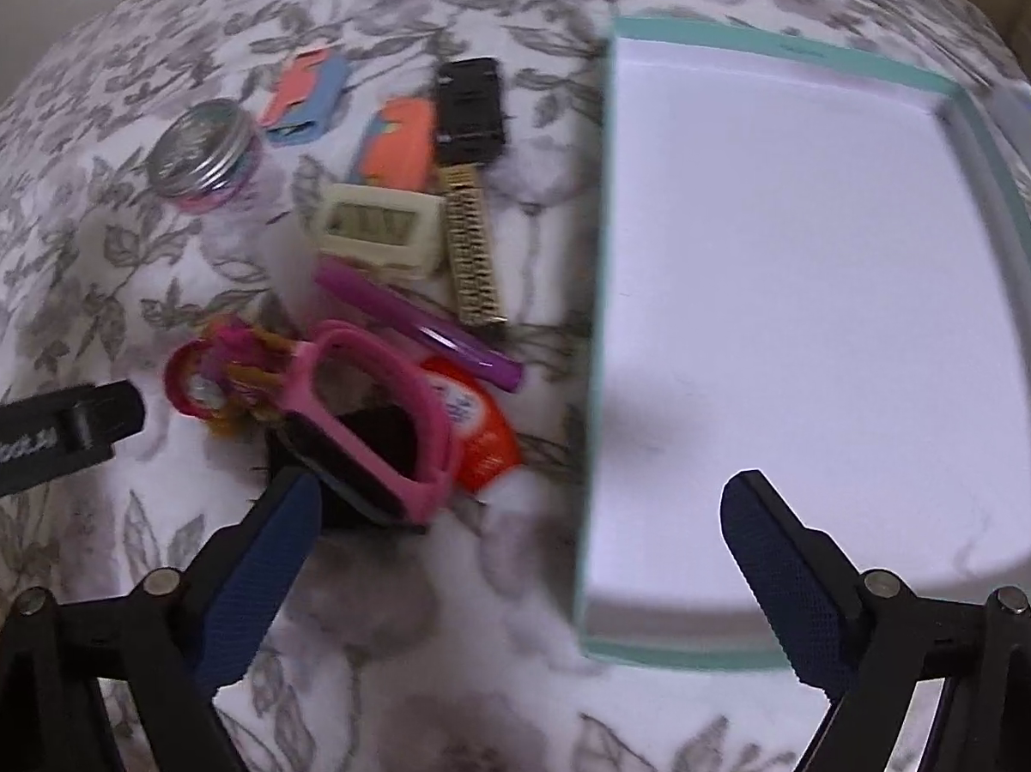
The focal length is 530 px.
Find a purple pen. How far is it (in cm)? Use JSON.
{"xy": [414, 323], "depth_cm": 17.7}
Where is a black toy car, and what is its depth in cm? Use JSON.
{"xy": [474, 109], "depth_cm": 23.6}
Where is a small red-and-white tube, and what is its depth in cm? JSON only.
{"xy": [478, 435], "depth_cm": 17.0}
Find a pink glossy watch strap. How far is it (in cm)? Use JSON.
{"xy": [379, 413], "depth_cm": 16.7}
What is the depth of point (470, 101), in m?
0.239
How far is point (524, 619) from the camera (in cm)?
15.8
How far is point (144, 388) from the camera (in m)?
0.213
